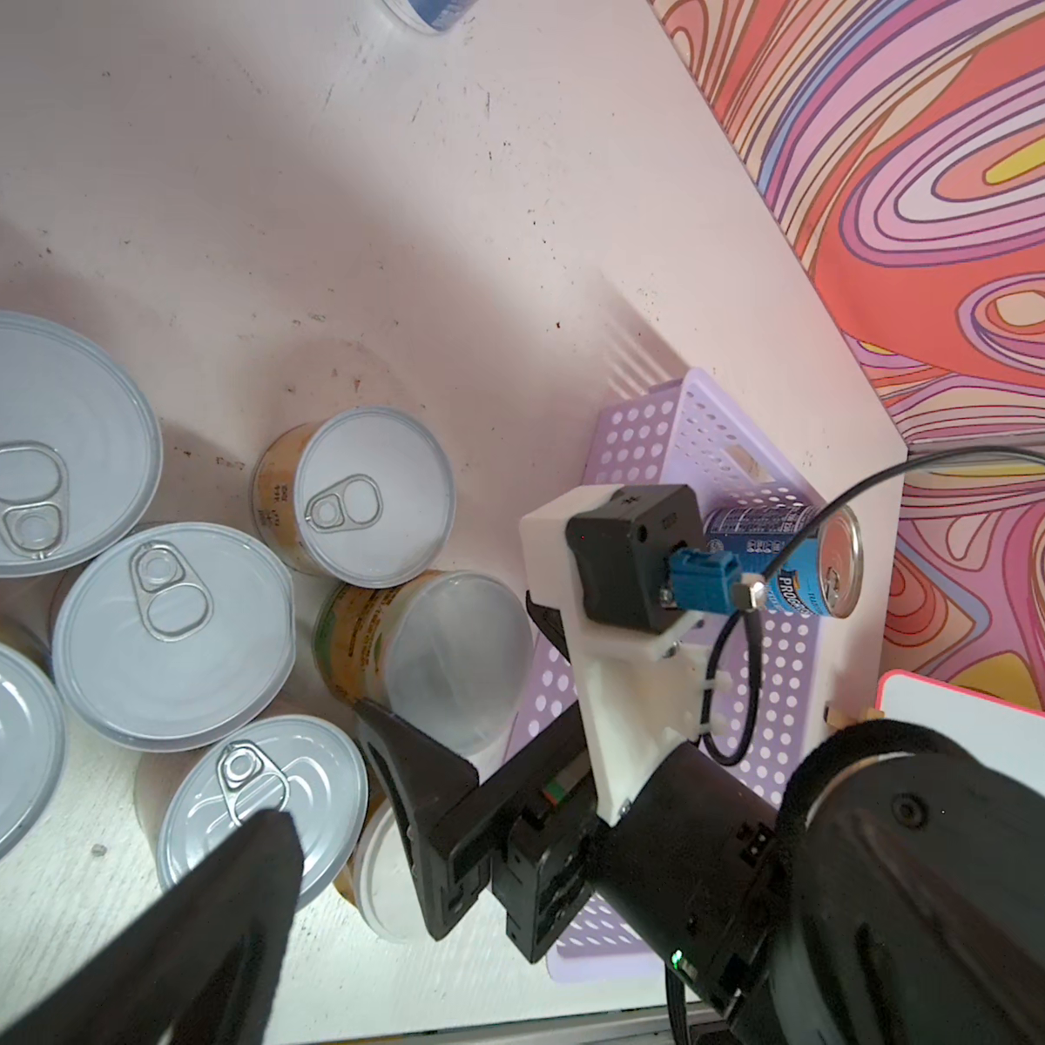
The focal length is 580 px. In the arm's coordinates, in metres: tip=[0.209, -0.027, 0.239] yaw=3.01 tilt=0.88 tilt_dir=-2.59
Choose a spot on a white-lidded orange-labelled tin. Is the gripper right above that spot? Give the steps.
White-lidded orange-labelled tin: at (356, 495)
Spot straight below the gripper: (248, 674)
Offset right in the image ~ 0.042 m
Offset up in the image ~ 0.064 m
Image right, in the arm's axes = (cos(yaw), sin(yaw)) = (cos(3.01), sin(3.01)) = (-0.991, 0.131)
Image up, in the arm's axes = (-sin(yaw), cos(yaw)) = (-0.131, -0.991)
Move = offset right * image right + offset up * image up = 0.042 * (-0.991, 0.131) + 0.064 * (-0.131, -0.991) = (-0.050, -0.058) m
New position = tip + move = (0.209, -0.027) + (-0.050, -0.058) = (0.159, -0.085) m
Length of the move = sqrt((-0.050)**2 + (-0.058)**2) = 0.077 m
Lined up (within 0.02 m)? 0.077 >= 0.02, so no
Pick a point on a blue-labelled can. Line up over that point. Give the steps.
Blue-labelled can: at (814, 585)
Spot straight below the gripper: (248, 674)
Offset right in the image ~ 0.383 m
Offset up in the image ~ 0.013 m
Image right, in the arm's axes = (cos(yaw), sin(yaw)) = (cos(3.01), sin(3.01)) = (-0.991, 0.131)
Image up, in the arm's axes = (-sin(yaw), cos(yaw)) = (-0.131, -0.991)
Move = offset right * image right + offset up * image up = 0.383 * (-0.991, 0.131) + 0.013 * (-0.131, -0.991) = (-0.381, 0.037) m
New position = tip + move = (0.209, -0.027) + (-0.381, 0.037) = (-0.172, 0.010) m
Length of the move = sqrt((-0.381)**2 + 0.037**2) = 0.383 m
Lined up before the move (within 0.02 m)? 0.383 >= 0.02, so no
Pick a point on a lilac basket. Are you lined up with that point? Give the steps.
Lilac basket: at (692, 448)
Spot straight below the gripper: (248, 674)
Offset right in the image ~ 0.329 m
Offset up in the image ~ 0.114 m
Image right, in the arm's axes = (cos(yaw), sin(yaw)) = (cos(3.01), sin(3.01)) = (-0.991, 0.131)
Image up, in the arm's axes = (-sin(yaw), cos(yaw)) = (-0.131, -0.991)
Move = offset right * image right + offset up * image up = 0.329 * (-0.991, 0.131) + 0.114 * (-0.131, -0.991) = (-0.341, -0.070) m
New position = tip + move = (0.209, -0.027) + (-0.341, -0.070) = (-0.132, -0.097) m
Length of the move = sqrt((-0.341)**2 + (-0.070)**2) = 0.348 m
Lined up (within 0.02 m)? 0.348 >= 0.02, so no
